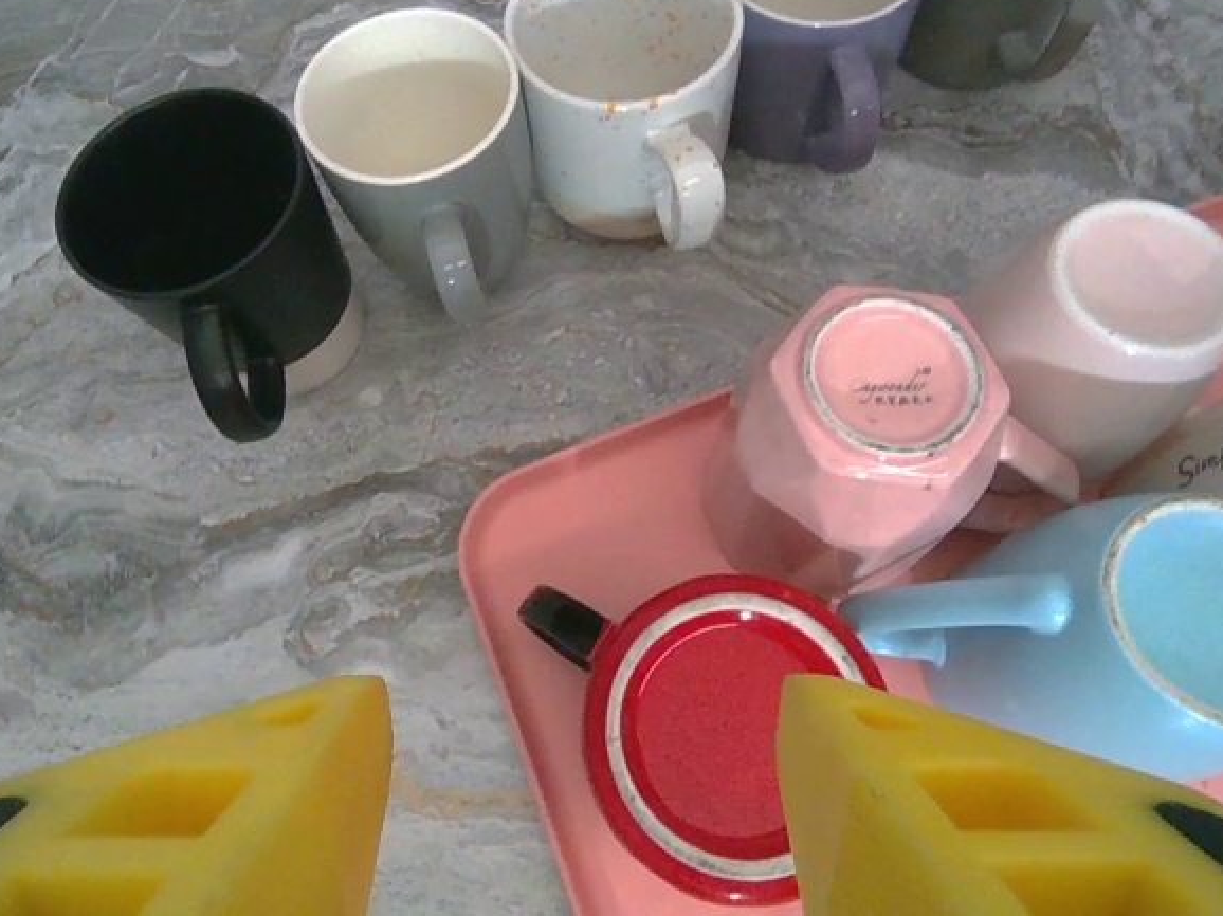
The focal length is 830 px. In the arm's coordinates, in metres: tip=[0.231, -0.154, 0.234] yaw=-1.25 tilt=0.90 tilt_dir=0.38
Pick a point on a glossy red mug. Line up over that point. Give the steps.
Glossy red mug: pixel (709, 737)
Spot straight below the gripper: (622, 771)
Error right in the image ≈ 0.023 m
Error up in the image ≈ 0.008 m
Image right, in the arm's axes = (cos(yaw), sin(yaw)) = (cos(-1.25), sin(-1.25)) = (0.315, -0.949)
Image up, in the arm's axes = (-sin(yaw), cos(yaw)) = (0.949, 0.315)
Move = error right * image right + error up * image up = 0.023 * (0.315, -0.949) + 0.008 * (0.949, 0.315) = (0.015, -0.019) m
New position = tip + move = (0.231, -0.154) + (0.015, -0.019) = (0.246, -0.173) m
Length of the move = sqrt(0.015^2 + (-0.019)^2) = 0.024 m
Lined up already (within 0.02 m)? 0.024 >= 0.02, so no
